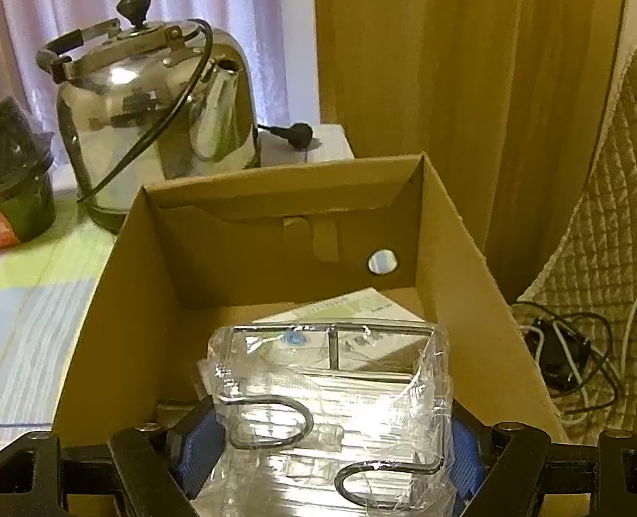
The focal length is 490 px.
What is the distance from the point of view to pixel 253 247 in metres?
0.38

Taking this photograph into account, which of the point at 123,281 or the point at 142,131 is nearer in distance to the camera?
the point at 123,281

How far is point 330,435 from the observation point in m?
0.12

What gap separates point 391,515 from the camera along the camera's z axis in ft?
0.35

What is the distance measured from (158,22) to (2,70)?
1150 millimetres

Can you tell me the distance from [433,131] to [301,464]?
683mm

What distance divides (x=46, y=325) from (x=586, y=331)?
2.491ft

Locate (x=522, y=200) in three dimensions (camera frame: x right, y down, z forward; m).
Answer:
(0.369, -0.108, 0.838)

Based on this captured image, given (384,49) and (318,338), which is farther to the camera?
(384,49)

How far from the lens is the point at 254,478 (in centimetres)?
11.9

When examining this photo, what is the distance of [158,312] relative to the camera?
0.35 m

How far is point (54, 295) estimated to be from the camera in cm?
44.7

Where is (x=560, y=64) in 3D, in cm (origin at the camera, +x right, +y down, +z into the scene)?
(38.0, -31.4, 67.1)

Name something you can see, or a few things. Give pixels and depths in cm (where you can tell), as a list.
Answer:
- cardboard box (120,291): 28.4 cm
- clear plastic-wrapped packet (331,423)

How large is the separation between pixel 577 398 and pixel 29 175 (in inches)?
31.35

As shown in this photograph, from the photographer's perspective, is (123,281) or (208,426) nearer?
(208,426)

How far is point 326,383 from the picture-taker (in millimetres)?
128

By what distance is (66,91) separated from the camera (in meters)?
0.45
